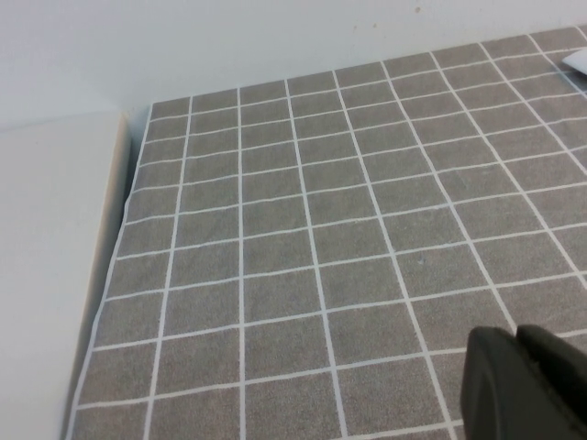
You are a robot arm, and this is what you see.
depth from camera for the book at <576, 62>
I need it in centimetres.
About 51.8 centimetres.

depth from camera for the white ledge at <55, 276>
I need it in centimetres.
About 40.1 centimetres.

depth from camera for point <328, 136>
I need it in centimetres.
About 50.0 centimetres.

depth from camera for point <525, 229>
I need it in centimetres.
About 36.8 centimetres.

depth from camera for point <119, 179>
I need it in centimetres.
About 51.8 centimetres.

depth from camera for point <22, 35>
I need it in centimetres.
About 53.8 centimetres.

